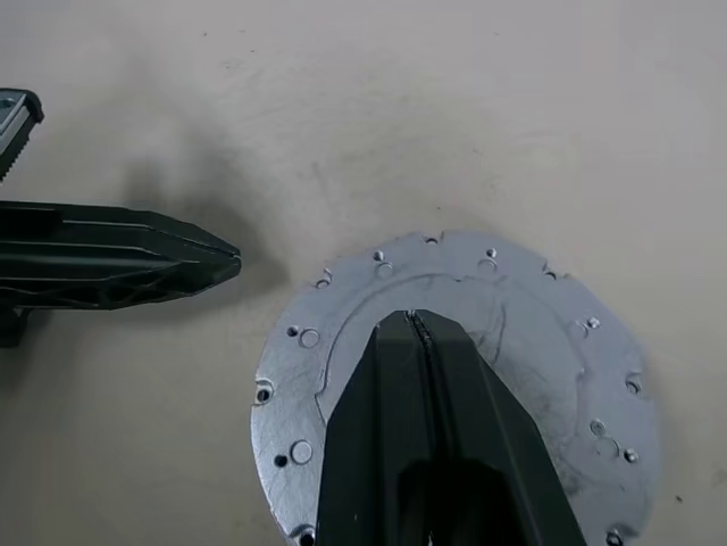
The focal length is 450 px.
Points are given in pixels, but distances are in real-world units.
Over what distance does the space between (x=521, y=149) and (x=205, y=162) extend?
0.136 m

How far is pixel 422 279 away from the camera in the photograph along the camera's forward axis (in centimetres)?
11.7

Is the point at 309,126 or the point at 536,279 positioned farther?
the point at 309,126

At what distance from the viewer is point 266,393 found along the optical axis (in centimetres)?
10.3

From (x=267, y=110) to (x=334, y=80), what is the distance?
36 mm

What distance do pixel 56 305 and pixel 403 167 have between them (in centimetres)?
13.2

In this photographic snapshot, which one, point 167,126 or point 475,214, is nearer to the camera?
point 475,214

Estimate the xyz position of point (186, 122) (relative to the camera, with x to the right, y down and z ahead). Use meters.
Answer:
(-0.083, -0.073, 0.210)

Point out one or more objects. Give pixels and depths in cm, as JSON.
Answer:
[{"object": "lid", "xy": [524, 342], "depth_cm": 10.5}]

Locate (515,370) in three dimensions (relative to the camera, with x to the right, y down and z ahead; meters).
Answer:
(0.035, 0.021, 0.102)

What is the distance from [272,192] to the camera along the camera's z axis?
0.184 metres

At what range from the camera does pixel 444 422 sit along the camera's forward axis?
63mm

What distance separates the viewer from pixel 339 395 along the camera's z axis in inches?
3.96

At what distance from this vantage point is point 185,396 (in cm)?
14.1

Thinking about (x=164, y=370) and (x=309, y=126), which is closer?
(x=164, y=370)

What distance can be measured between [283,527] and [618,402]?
76 mm

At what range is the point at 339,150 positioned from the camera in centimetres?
19.3

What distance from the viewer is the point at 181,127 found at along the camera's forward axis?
20.8 cm
